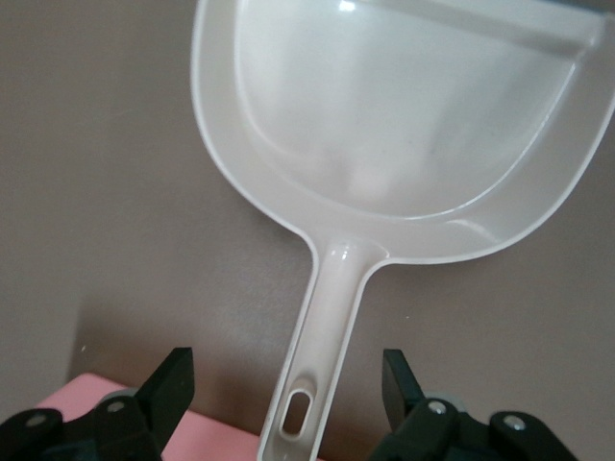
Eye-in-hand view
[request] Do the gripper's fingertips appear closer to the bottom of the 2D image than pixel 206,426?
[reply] No.
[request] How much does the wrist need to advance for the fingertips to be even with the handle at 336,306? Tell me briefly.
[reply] The along-axis distance from the fingertips to the handle at 336,306 works out to 43 millimeters.
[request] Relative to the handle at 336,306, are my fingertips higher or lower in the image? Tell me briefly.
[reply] The fingertips are lower in the image.
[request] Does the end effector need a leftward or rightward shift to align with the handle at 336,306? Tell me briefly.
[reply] Aligning the TCP with the handle at 336,306 requires a shift to the right.
